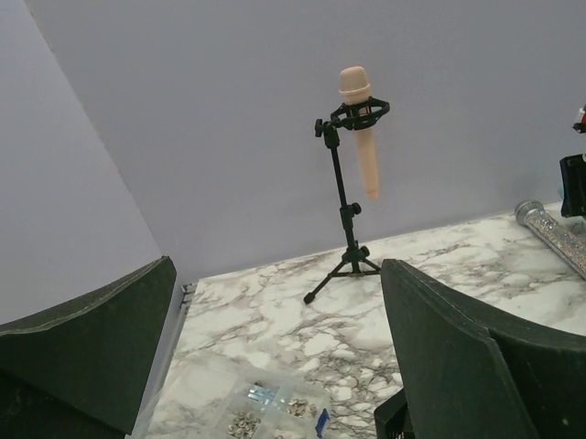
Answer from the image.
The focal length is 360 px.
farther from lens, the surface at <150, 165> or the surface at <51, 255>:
the surface at <150, 165>
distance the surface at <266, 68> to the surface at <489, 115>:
42.0 centimetres
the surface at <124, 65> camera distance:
61.0 centimetres
